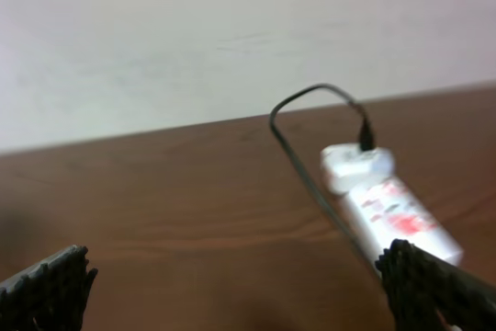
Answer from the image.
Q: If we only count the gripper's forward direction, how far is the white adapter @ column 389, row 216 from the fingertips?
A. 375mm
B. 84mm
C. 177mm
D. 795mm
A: C
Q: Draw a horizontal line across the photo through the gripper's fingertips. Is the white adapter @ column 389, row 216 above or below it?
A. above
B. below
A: A
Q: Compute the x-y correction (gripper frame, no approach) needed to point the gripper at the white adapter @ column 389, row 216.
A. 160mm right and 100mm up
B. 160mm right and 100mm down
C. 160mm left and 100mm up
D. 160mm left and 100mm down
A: B
